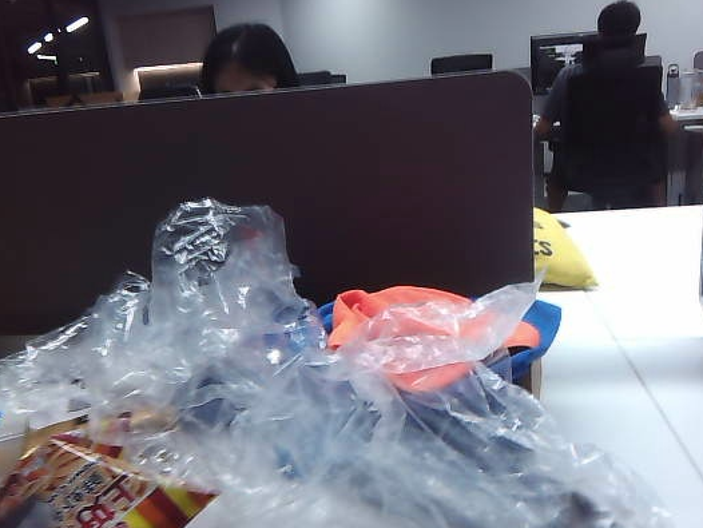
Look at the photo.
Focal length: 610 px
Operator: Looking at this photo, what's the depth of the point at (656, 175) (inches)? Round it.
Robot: 129 inches
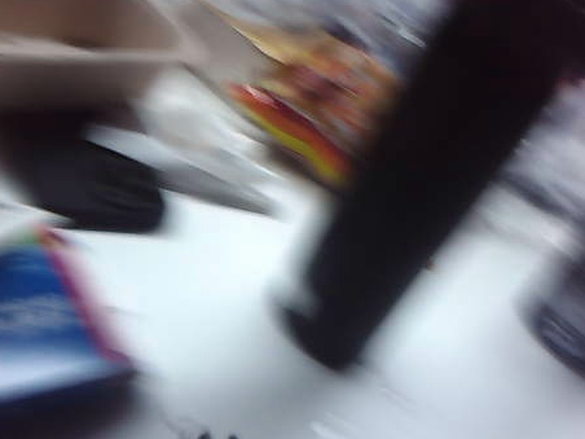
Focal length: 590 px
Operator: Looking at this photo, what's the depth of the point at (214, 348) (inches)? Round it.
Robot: 11 inches
